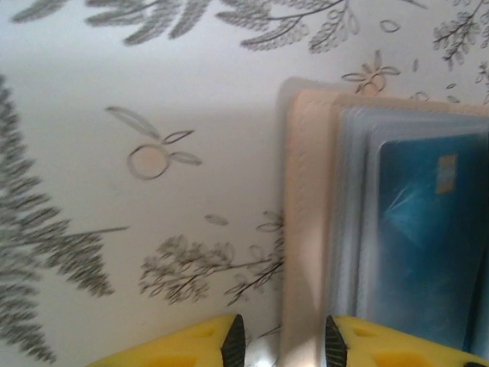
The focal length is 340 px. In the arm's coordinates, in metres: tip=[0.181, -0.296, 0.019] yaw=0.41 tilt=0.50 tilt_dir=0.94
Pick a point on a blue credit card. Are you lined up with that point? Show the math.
Blue credit card: pixel (426, 233)
Spot straight below the gripper: (276, 320)
Gap right in the image ≈ 0.051 m
Gap up in the image ≈ 0.022 m
Image right, in the arm's axes = (cos(yaw), sin(yaw)) = (cos(0.41), sin(0.41)) = (0.917, 0.399)
Image up, in the arm's axes = (-sin(yaw), cos(yaw)) = (-0.399, 0.917)
Move = gap right × image right + gap up × image up = 0.051 × (0.917, 0.399) + 0.022 × (-0.399, 0.917) = (0.038, 0.041) m
Target = tip + move = (0.181, -0.296) + (0.038, 0.041) = (0.219, -0.255) m
Distance to move = √(0.038² + 0.041²) = 0.056 m
Lined up (within 0.02 m)? 0.056 ≥ 0.02, so no
